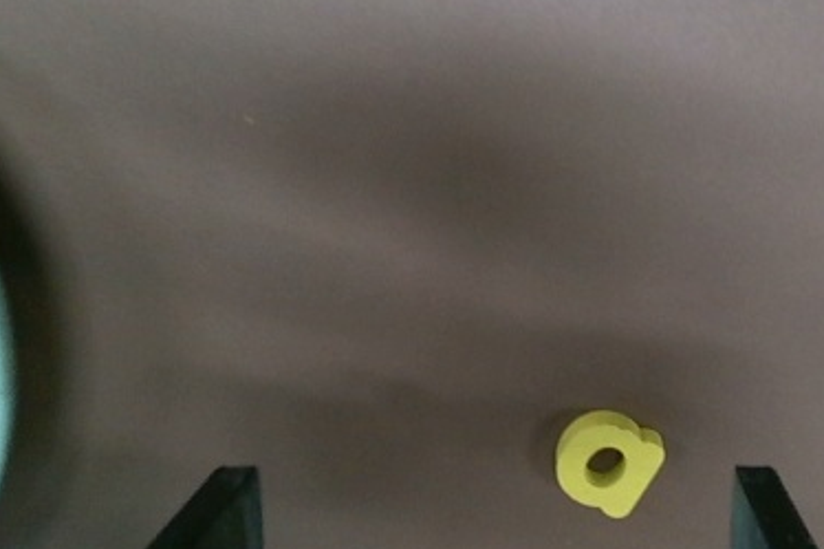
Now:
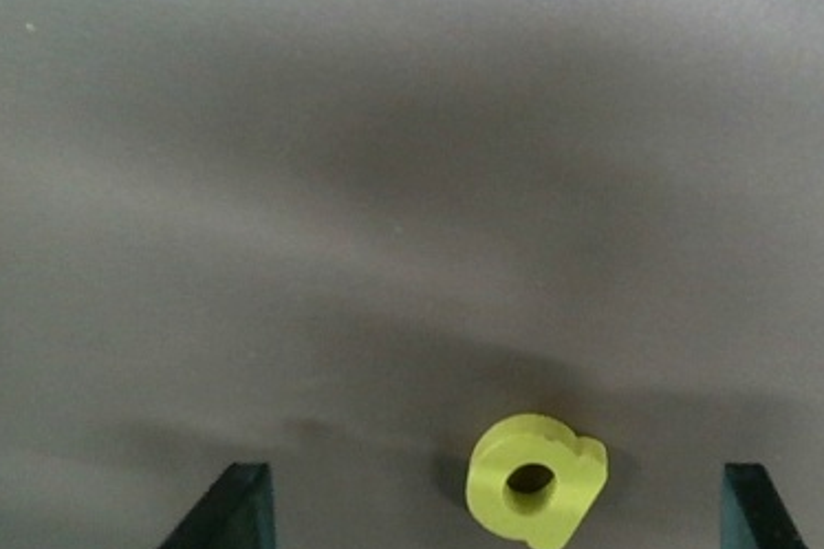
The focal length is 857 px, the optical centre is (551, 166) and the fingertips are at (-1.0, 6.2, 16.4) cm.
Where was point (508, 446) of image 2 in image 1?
[589, 435]
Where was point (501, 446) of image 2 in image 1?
[583, 435]
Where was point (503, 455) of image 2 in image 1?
[585, 441]
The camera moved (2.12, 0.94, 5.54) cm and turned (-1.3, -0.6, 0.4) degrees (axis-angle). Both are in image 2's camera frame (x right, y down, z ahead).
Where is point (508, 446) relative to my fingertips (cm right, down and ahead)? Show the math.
In image 1: (589, 435)
Lens distortion: small
Without the rotation = (589, 435) rotated by (1.3, 0.6, -0.4) degrees = (600, 414)
Parallax in x = 600 - 508 = 92 px
Pixels from centre = 600 - 551 = 49 px
Depth = (focal length * move right - pixels from centre * move ahead) / parallax = (857 * 2.12 - 49 * 5.54) / 92 = (1816.84 - 271.46) / 92 = 1545.38 / 92 = 16.8 cm
Right of the camera = (x - centre x) * depth / focal length = (508 - 551) * 16.8 / 857 = -0.8 cm
Down from the camera = (y - centre y) * depth / focal length = (446 - 166) * 16.8 / 857 = 5.5 cm
Offset = (right, down, depth) - fingertips = (-0.8, 5.5, 16.8) - (-1.0, 6.2, 16.4) = (0.2, -0.7, 0.4) cm
Between the fingers? yes
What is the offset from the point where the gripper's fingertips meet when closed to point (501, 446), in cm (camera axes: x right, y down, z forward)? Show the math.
In image 1: (583, 435)
Lens distortion: small
Without the rotation = (583, 435) rotated by (1.3, 0.6, -0.4) degrees = (594, 414)
Parallax in x = 594 - 501 = 93 px
Pixels from centre = 594 - 551 = 43 px
Depth = (focal length * move right - pixels from centre * move ahead) / parallax = (857 * 2.12 - 43 * 5.54) / 93 = (1816.84 - 238.22) / 93 = 1578.62 / 93 = 17.0 cm
Right of the camera = (x - centre x) * depth / focal length = (501 - 551) * 17.0 / 857 = -1.0 cm
Down from the camera = (y - centre y) * depth / focal length = (446 - 166) * 17.0 / 857 = 5.6 cm
Offset = (right, down, depth) - fingertips = (-1.0, 5.6, 17.0) - (-1.0, 6.2, 16.4) = (0.0, -0.6, 0.6) cm
Between the fingers? maybe
